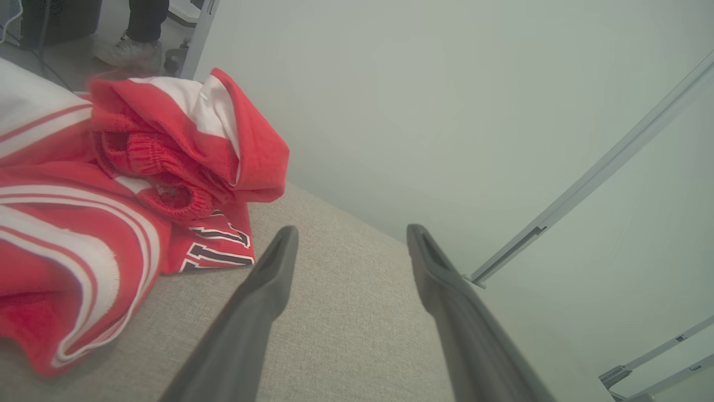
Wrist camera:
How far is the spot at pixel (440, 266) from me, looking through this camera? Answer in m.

0.081 m

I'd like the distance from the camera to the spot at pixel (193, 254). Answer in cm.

20.6 cm

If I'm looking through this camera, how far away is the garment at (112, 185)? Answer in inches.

7.0 in

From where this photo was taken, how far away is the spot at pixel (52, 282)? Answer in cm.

12.5 cm

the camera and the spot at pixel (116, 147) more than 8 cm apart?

yep

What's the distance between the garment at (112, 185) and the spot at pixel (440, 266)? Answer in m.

0.211 m

